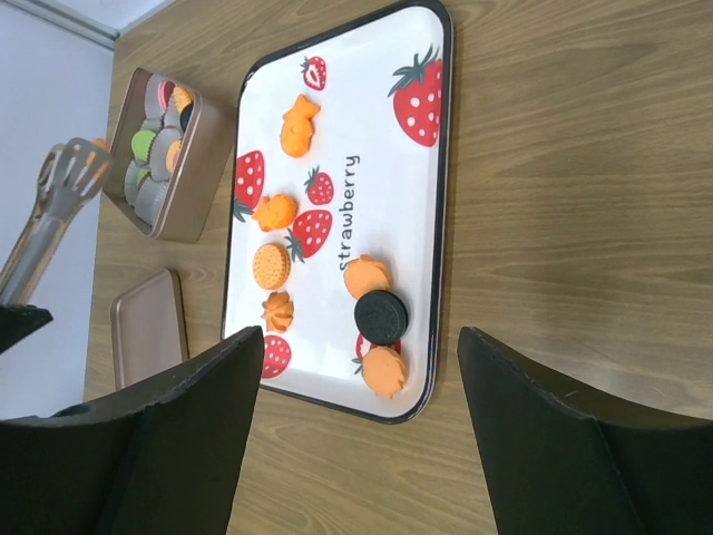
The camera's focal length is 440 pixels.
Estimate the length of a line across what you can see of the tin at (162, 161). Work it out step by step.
Actual size ≈ 19.1 cm
Edges: (138, 227), (191, 87)
Size in the image = √((191 − 138)² + (227 − 87)²) = 150 px
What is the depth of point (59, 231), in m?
0.400
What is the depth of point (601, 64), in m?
0.287
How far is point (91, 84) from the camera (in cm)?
78.0
